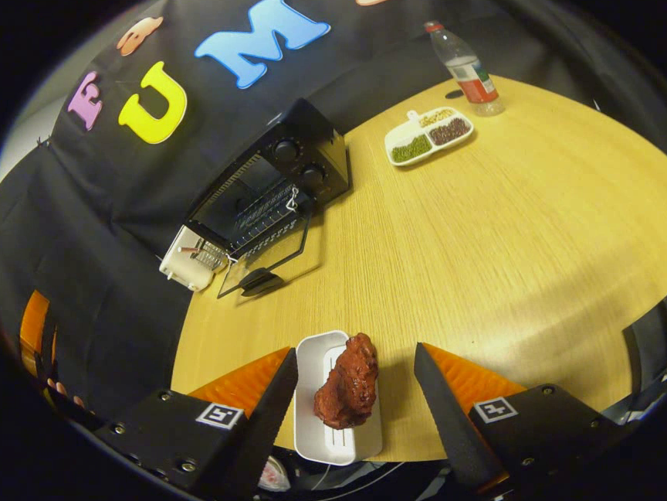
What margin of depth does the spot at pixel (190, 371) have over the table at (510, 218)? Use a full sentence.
The front-to-back separation from the table at (510, 218) back to the spot at pixel (190, 371) is 0.298 metres.

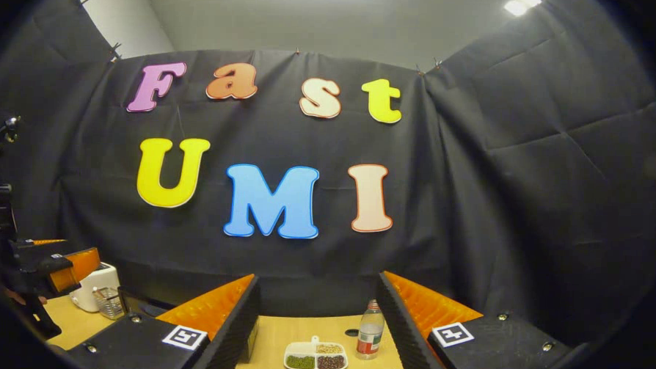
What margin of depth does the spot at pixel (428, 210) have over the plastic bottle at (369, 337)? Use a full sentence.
The front-to-back separation from the plastic bottle at (369, 337) back to the spot at pixel (428, 210) is 0.414 metres.

